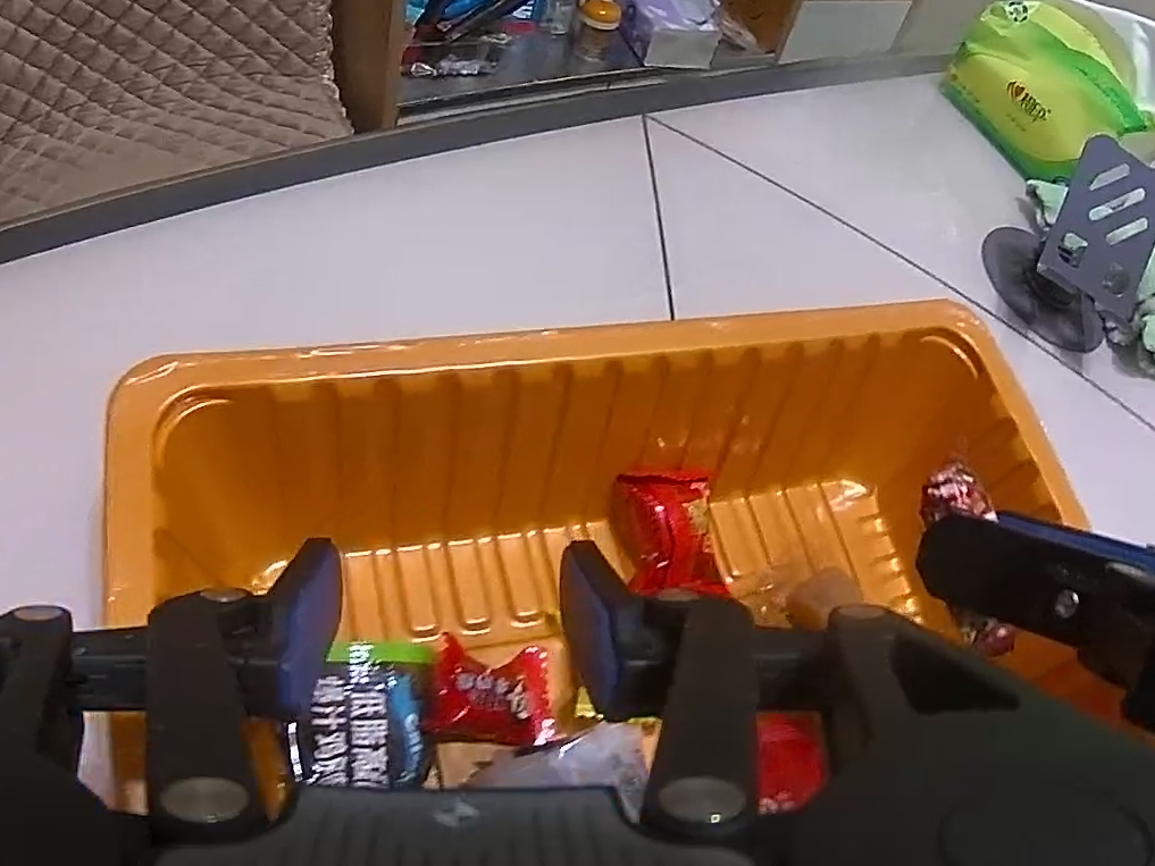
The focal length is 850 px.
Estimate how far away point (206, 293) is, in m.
0.307
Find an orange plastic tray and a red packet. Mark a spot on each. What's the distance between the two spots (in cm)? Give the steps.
Orange plastic tray: pixel (703, 360), depth: about 23.1 cm
Red packet: pixel (666, 529), depth: about 24.3 cm
Offset in the image plane: about 5.1 cm
Depth offset = 24.3 - 23.1 = 1.2 cm
Total distance = sqrt(offset in the image plane^2 + depth offset^2) = sqrt(5.1^2 + 1.2^2) = 5.2 cm
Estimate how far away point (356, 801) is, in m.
0.060
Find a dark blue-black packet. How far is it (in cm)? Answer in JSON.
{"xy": [356, 725], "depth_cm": 19.8}
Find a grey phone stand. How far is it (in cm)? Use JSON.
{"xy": [1090, 246], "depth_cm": 32.4}
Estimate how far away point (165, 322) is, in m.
0.296
